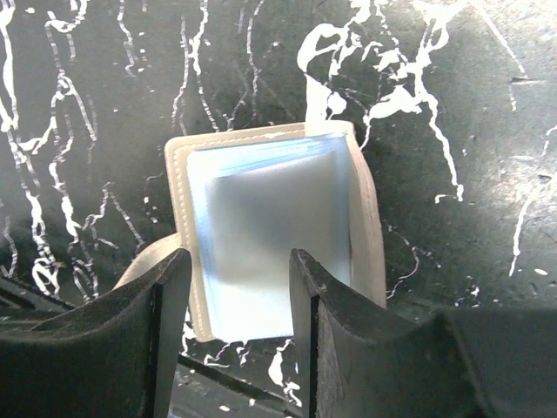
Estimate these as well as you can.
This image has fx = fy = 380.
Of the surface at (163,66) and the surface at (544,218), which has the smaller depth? The surface at (544,218)
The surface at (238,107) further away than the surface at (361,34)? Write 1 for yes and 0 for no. 1
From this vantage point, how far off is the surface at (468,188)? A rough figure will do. ~16 cm
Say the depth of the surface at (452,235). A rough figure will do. ~16 cm
